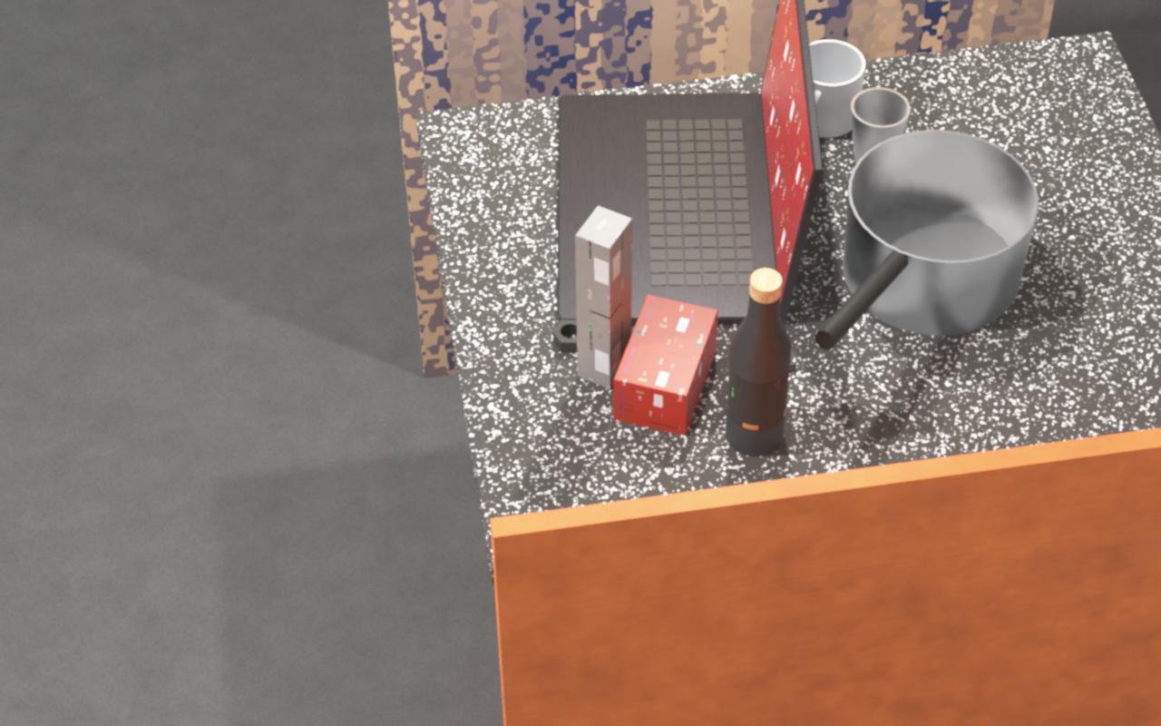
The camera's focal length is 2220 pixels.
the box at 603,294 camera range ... 2.23 meters
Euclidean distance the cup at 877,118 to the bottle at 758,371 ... 0.50 meters
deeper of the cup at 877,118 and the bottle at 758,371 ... the cup
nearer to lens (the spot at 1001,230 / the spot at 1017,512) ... the spot at 1017,512
